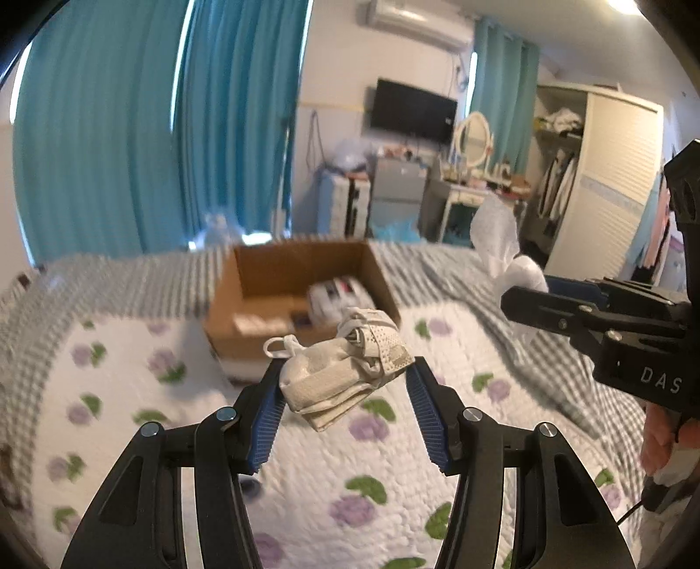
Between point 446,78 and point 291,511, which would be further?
point 446,78

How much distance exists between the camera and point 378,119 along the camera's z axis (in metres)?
1.670

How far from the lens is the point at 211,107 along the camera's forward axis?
1.382 metres

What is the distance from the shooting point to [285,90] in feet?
4.926

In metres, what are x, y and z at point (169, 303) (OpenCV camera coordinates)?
(-0.296, 0.017, 0.380)

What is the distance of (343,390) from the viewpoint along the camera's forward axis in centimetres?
9.9

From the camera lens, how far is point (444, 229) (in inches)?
75.09

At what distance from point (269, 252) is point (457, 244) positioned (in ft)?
6.220

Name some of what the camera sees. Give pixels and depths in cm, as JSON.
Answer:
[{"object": "open brown cardboard box", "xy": [302, 298], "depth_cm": 43.1}, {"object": "white wad", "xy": [508, 254], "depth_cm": 13.6}, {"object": "floral-printed pack", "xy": [337, 298], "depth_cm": 34.7}, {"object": "bed", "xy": [385, 495], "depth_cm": 21.1}]

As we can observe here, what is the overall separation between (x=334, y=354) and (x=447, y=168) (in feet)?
7.111

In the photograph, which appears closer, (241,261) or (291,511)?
(291,511)

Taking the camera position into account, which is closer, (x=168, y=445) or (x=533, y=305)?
(x=168, y=445)

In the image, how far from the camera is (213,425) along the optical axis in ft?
0.211

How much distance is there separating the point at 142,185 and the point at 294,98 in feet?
3.922

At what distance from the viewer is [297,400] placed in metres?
0.094

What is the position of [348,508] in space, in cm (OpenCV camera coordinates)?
(0.2, 20.4, 19.7)

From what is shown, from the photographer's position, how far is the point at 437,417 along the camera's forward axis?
0.077 meters

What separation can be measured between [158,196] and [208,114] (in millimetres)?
710
